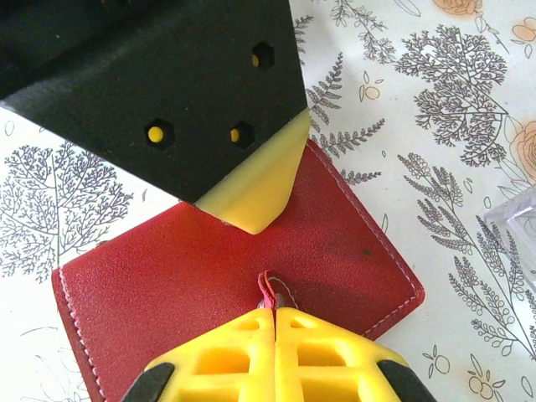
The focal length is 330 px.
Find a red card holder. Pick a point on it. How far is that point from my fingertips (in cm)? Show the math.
Where the fingertips would meet: at (274, 325), depth ≈ 9.3 cm
Red card holder: at (177, 275), depth ≈ 11.0 cm
Forward = object depth - fingertip depth = 11.0 - 9.3 = 1.7 cm
Right of the fingertips ≈ -3.2 cm
Down from the fingertips ≈ -1.0 cm
Distance = √(forward² + right² + down²) = √(1.7² + (-3.2)² + (-1.0)²) = 3.8 cm
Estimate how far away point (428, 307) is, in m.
0.124
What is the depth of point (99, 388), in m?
0.099
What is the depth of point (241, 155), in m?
0.071
